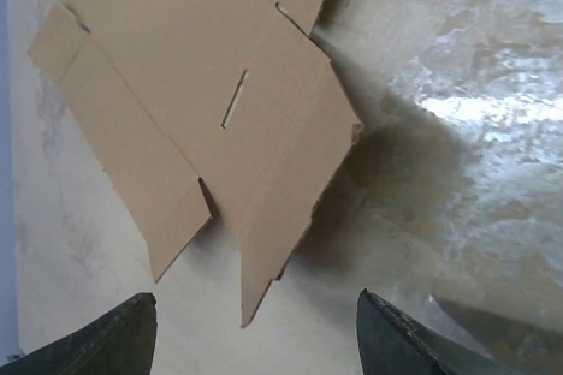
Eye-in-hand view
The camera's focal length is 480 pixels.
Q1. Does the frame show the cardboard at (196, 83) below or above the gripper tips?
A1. above

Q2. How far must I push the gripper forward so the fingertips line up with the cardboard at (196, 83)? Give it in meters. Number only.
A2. 0.143

